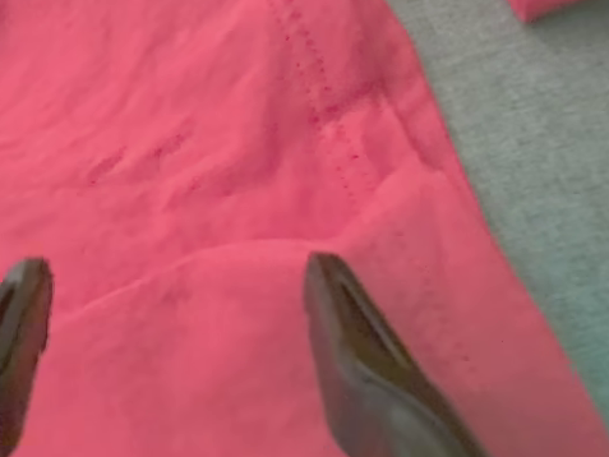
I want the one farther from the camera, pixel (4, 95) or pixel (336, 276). pixel (4, 95)
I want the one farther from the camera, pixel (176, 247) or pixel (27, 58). pixel (27, 58)
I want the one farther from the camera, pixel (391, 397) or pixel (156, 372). pixel (156, 372)
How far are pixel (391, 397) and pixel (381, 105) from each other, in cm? 8.1
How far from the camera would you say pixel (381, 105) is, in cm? 14.6
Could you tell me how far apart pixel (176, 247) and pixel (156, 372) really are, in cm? 3.0
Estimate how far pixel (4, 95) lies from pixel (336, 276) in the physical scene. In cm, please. 12.3
